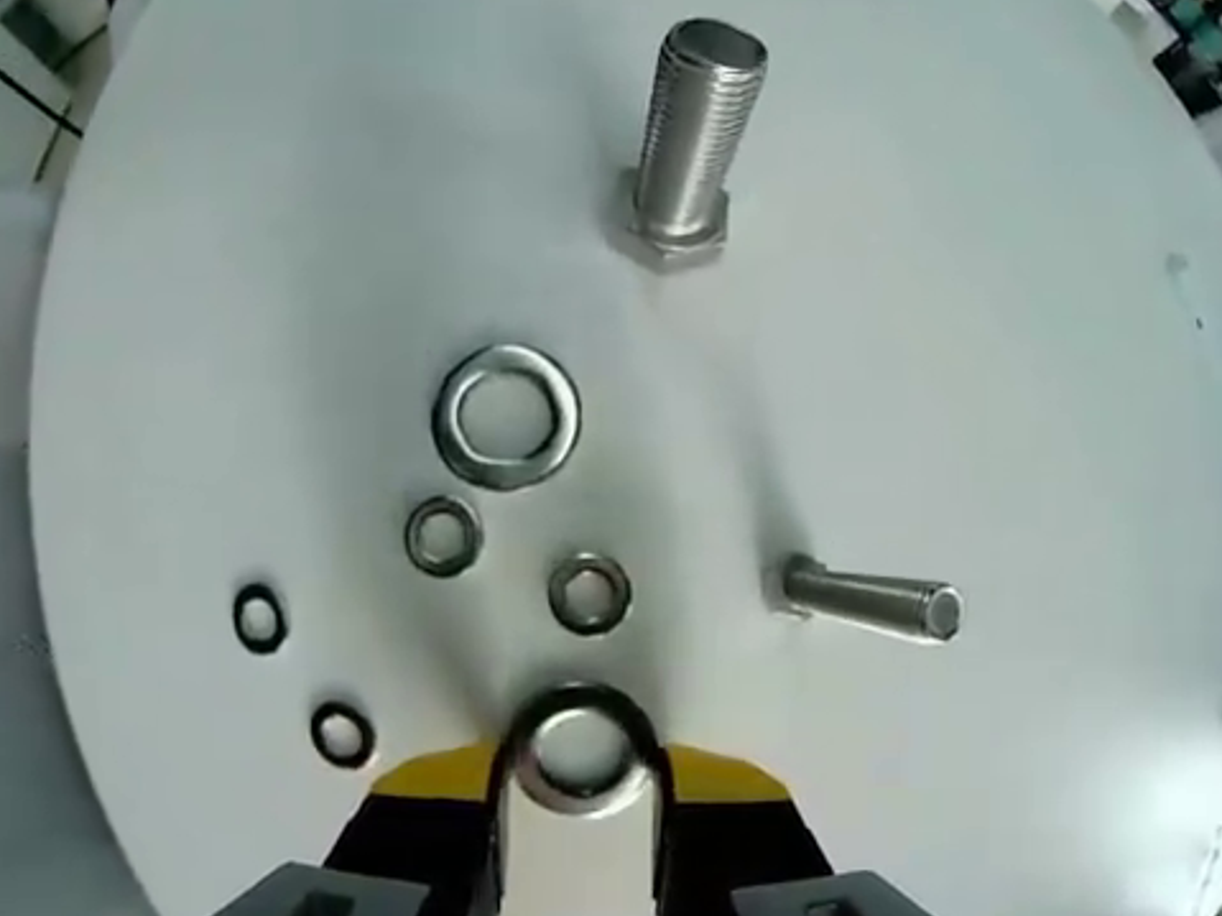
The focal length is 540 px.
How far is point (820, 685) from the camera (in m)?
0.122
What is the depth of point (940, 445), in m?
0.124
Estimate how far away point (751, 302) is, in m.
0.128
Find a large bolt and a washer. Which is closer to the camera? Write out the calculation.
Large bolt: pixel (713, 67), depth ~ 6.5 cm
Washer: pixel (498, 361), depth ~ 12.8 cm
Compare the depths: 6.5 < 12.8
Closer to the camera: large bolt
